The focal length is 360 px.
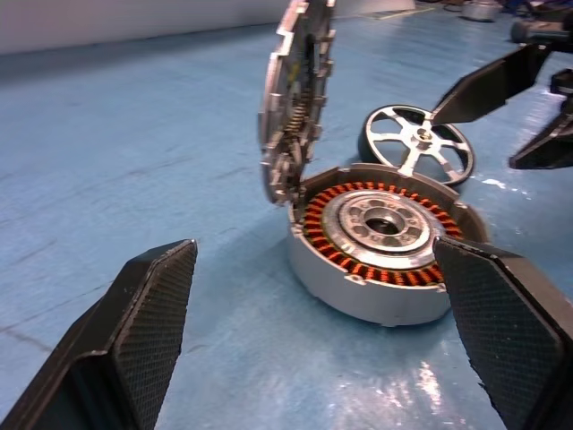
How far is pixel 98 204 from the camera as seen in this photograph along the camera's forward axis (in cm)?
21.0

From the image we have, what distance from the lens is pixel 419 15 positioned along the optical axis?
3.179 feet

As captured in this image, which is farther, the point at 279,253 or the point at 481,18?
the point at 481,18

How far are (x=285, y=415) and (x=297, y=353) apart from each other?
0.081 feet

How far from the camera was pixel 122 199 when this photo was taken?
0.707ft

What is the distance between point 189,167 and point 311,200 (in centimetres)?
10.7

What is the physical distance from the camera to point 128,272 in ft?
0.248

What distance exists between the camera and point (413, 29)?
798 millimetres

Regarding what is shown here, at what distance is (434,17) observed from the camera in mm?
956

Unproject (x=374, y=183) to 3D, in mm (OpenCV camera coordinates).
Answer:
(51, -20, 205)

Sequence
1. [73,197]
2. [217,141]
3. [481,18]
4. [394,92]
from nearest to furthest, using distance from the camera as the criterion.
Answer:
[73,197] < [217,141] < [394,92] < [481,18]

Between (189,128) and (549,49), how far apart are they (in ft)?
0.829

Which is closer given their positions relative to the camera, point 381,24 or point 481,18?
point 381,24

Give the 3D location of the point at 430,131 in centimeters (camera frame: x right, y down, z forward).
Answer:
(10.4, -6.3, 25.5)

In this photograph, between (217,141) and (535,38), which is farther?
(217,141)

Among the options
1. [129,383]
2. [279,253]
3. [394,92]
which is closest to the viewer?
[129,383]

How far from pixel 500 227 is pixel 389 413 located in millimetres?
151

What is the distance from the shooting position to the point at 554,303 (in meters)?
0.062

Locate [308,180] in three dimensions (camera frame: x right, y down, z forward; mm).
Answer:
(12, -20, 187)

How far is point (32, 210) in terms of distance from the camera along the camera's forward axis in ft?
0.659

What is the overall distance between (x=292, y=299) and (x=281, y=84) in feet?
0.307

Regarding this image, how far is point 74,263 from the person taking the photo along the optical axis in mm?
171

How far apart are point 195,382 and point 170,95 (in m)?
0.308
